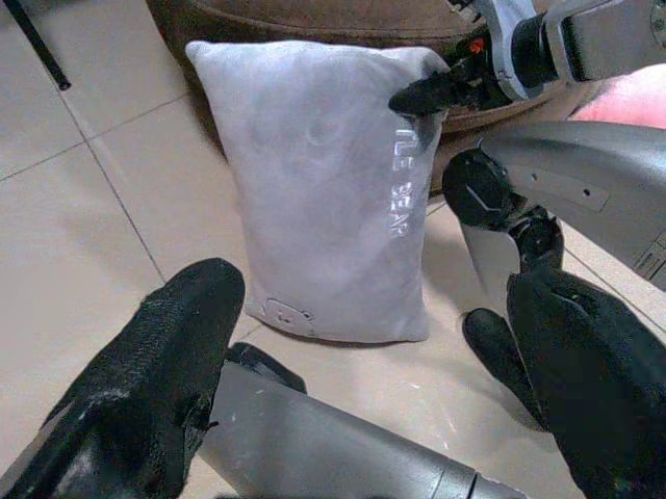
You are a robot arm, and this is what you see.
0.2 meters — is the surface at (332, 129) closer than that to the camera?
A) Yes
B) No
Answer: B) No
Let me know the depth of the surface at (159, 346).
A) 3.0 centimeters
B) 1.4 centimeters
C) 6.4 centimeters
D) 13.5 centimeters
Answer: C) 6.4 centimeters
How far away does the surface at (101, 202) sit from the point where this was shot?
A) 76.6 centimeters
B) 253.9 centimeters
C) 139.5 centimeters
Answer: A) 76.6 centimeters
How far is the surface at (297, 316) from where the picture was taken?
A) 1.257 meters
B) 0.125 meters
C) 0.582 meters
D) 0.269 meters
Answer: C) 0.582 meters
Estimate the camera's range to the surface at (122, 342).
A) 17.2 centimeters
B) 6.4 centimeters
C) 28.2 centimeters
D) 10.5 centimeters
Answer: B) 6.4 centimeters
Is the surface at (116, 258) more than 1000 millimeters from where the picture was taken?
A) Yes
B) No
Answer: B) No
